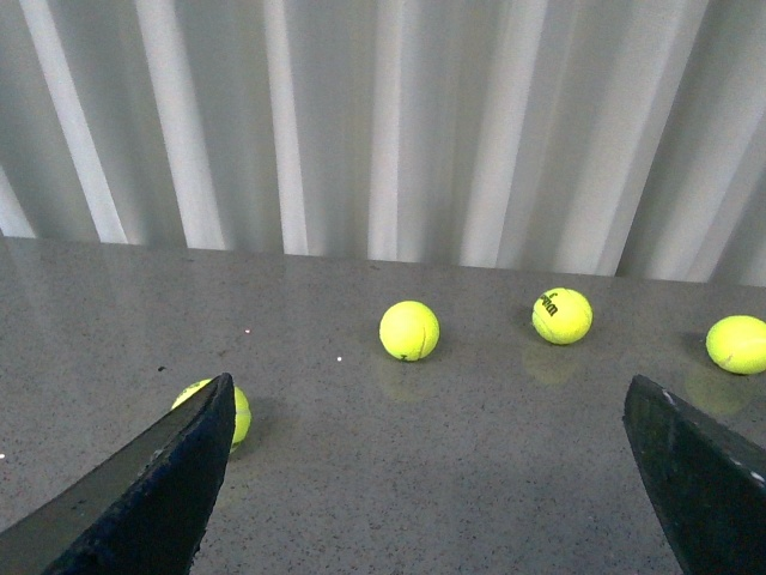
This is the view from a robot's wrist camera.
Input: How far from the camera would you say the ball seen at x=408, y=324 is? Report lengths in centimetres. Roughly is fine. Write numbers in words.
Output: Fifty-two centimetres
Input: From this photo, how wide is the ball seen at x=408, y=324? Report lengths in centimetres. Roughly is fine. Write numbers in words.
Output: Seven centimetres
